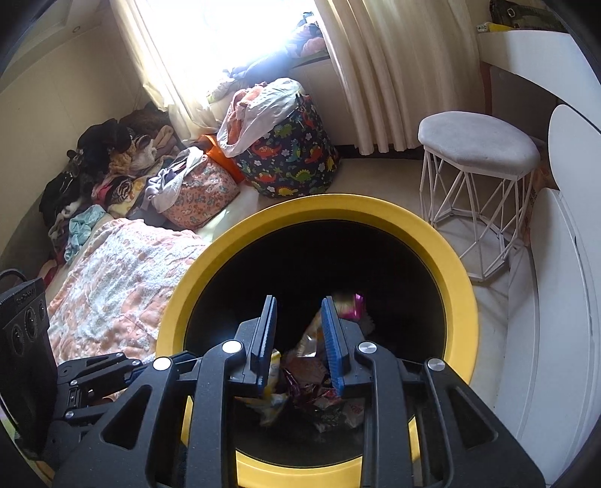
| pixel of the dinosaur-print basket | (293, 150) |
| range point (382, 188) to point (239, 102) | 79.9cm |
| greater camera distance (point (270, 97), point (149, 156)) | Point (149, 156) |
